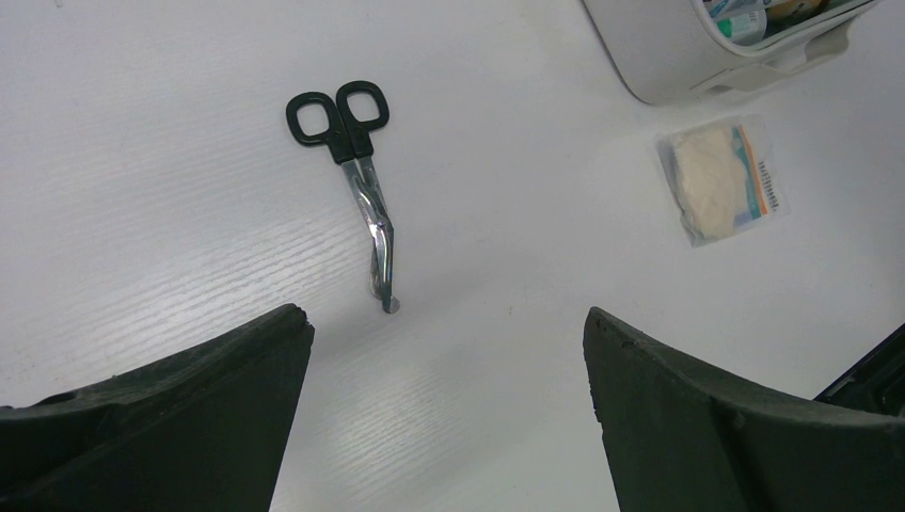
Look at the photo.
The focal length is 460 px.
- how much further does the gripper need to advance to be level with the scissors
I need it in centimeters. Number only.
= 15.7
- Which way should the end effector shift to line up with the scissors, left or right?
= left
